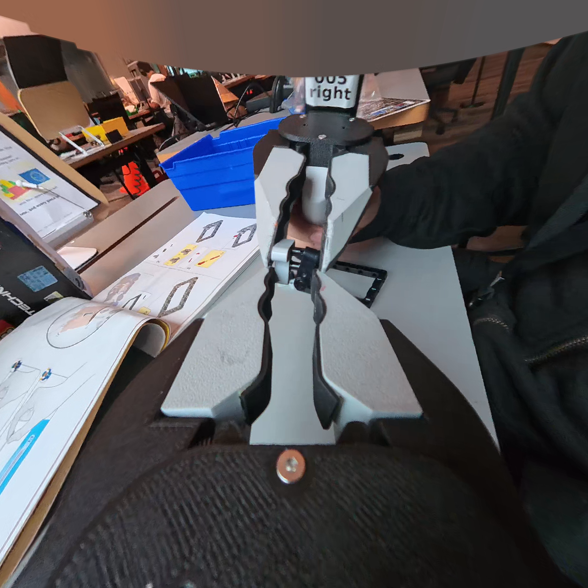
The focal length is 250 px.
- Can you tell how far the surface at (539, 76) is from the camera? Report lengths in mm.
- 243 millimeters or so.
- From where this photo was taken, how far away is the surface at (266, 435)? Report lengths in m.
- Estimated at 0.181 meters.
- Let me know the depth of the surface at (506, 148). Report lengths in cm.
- Close to 25.3 centimeters.
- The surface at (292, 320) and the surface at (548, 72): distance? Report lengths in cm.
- Close to 33.8 centimeters.
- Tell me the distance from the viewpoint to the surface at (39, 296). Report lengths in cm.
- Roughly 31.0 centimeters.
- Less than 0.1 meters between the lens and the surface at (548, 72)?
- no
